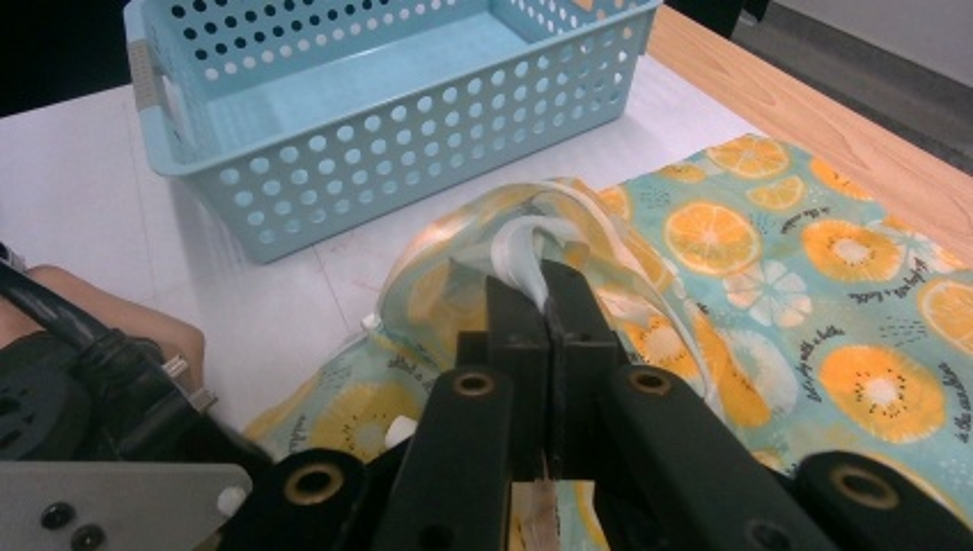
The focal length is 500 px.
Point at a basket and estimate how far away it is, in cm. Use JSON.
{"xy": [366, 111], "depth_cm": 24.6}
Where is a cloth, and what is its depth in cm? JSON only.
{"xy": [774, 292], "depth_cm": 25.6}
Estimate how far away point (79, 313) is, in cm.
12.6
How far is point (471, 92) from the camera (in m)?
0.270
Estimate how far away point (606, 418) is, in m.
0.071
